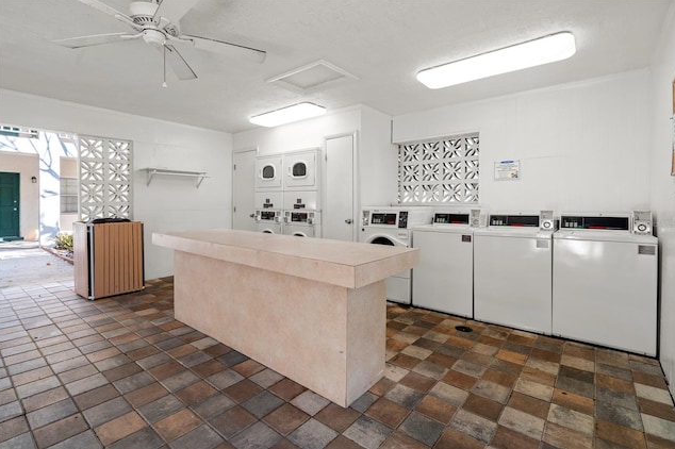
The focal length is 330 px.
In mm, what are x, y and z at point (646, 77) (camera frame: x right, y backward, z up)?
(3035, -3286, 1447)

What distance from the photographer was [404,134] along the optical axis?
5003 mm

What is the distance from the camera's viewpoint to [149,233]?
5483 millimetres

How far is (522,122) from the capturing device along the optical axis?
3985 millimetres

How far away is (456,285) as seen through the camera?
3.78m

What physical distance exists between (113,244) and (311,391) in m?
3.68

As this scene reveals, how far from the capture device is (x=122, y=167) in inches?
205

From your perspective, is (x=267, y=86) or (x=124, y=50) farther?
(x=267, y=86)

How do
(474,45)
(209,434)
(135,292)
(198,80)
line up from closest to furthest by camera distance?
1. (209,434)
2. (474,45)
3. (198,80)
4. (135,292)

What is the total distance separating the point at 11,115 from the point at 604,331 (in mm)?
6877

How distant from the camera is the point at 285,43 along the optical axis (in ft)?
9.36

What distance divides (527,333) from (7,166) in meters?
13.7

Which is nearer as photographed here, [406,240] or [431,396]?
[431,396]

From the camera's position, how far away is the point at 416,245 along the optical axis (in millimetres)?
4070

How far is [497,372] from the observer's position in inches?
99.3

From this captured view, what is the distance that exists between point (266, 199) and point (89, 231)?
251 centimetres

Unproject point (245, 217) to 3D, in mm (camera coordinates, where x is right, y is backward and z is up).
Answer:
(-1746, -6338, 131)

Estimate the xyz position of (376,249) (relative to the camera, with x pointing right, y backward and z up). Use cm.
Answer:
(28, -241, -18)

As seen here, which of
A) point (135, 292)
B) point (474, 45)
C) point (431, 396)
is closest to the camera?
point (431, 396)

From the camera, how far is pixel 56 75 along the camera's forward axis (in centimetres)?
360

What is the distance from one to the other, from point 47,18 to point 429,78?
10.7 feet

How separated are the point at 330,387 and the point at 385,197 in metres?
3.32
